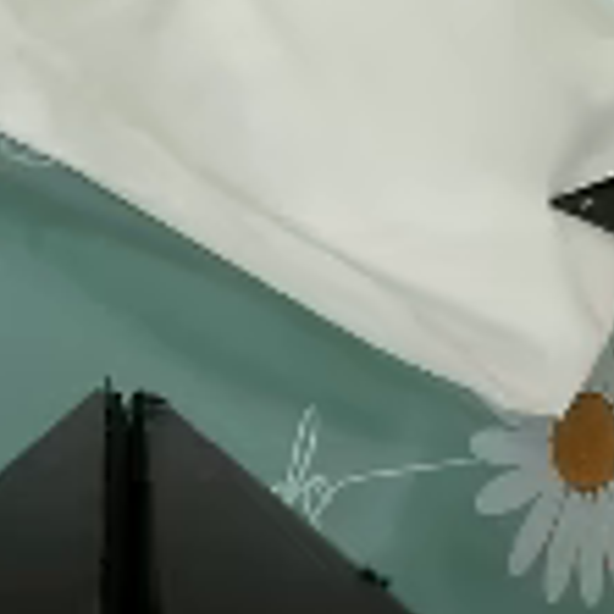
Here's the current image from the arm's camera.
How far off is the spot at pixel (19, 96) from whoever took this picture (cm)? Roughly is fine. ~38cm
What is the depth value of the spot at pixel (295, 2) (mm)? ~405mm
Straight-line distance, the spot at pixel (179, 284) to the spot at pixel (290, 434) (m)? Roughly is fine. ~0.07m
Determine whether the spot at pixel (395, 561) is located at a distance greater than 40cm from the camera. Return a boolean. true
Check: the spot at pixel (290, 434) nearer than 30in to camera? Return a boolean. true
